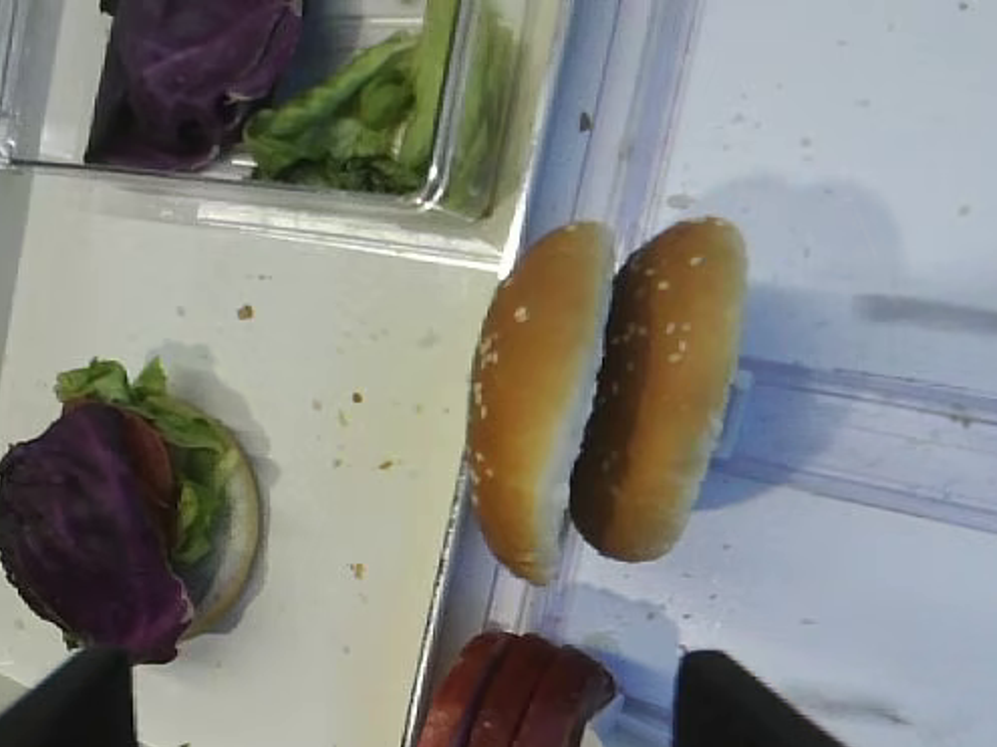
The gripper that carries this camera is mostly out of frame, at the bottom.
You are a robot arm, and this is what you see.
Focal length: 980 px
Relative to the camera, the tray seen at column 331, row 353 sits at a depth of 0.358 m.
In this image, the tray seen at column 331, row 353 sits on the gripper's left.
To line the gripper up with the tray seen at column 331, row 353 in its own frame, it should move 0.026 m left and 0.024 m down.
